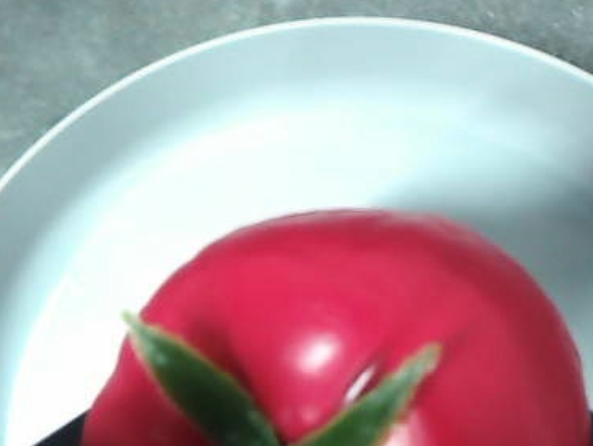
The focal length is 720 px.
**Question:** quick q: point (74, 365) under 280 millimetres from the cam? Return a boolean.
**Answer:** True

**Question:** quick q: the tomato seen at (347, 421) under 200 millimetres from the cam? Return a boolean.
**Answer:** True

**Question:** quick q: point (285, 98) under 100 millimetres from the cam? Return a boolean.
**Answer:** False

**Question:** quick q: point (465, 117) under 100 millimetres from the cam? Return a boolean.
**Answer:** False

**Question:** quick q: point (293, 210) under 400 millimetres from the cam? Return a boolean.
**Answer:** True

